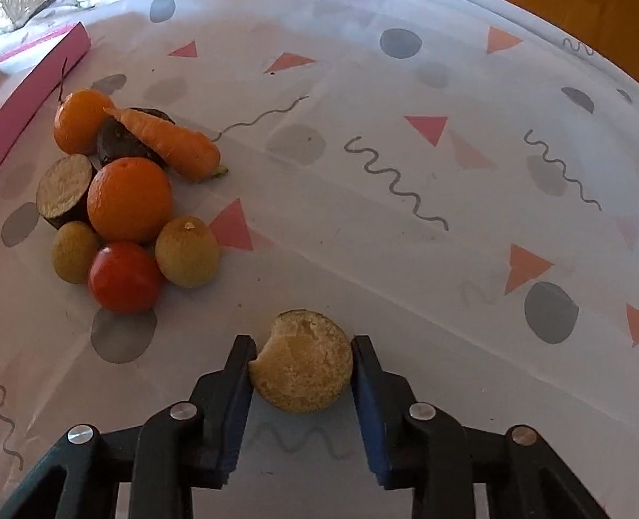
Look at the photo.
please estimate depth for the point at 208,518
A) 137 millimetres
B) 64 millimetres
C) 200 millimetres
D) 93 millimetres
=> D) 93 millimetres
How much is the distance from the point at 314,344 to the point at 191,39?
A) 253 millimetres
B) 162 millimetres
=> A) 253 millimetres
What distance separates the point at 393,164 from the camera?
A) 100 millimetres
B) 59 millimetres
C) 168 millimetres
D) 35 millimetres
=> C) 168 millimetres
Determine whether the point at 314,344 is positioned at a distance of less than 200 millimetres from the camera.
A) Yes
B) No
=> A) Yes
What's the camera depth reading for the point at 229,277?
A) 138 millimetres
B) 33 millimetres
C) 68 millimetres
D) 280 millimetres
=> A) 138 millimetres
